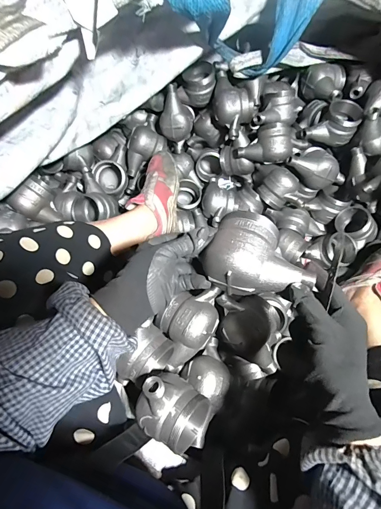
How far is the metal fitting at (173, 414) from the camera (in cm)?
42.4
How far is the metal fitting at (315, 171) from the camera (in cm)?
75.7
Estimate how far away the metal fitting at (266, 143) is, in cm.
77.2
